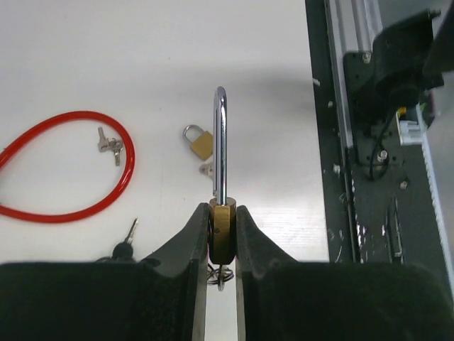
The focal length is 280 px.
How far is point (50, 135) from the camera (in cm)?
41.8
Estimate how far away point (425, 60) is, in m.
0.297
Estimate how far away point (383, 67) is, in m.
0.326
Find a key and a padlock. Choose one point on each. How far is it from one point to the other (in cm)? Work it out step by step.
Key: pixel (103, 145), depth ≈ 41.2 cm
Padlock: pixel (202, 145), depth ≈ 40.8 cm
Difference across the image ≈ 15.0 cm
Depth difference = 41.2 − 40.8 = 0.4 cm
Distance = √(difference across the image² + depth difference²) = √(15.0² + 0.4²) = 15.0 cm
